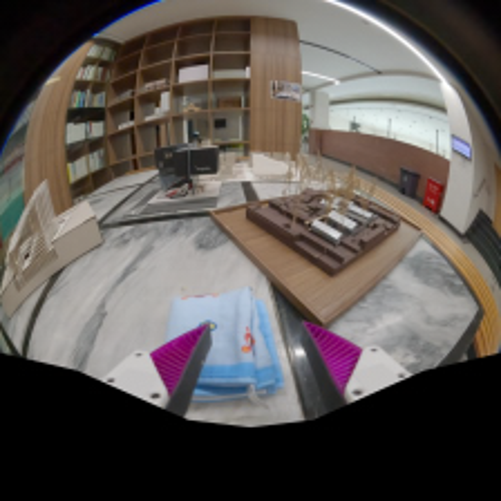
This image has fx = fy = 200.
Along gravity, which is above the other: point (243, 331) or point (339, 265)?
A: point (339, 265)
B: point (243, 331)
B

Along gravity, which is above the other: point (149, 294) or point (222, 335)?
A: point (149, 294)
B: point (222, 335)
B

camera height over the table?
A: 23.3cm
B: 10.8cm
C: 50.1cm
A

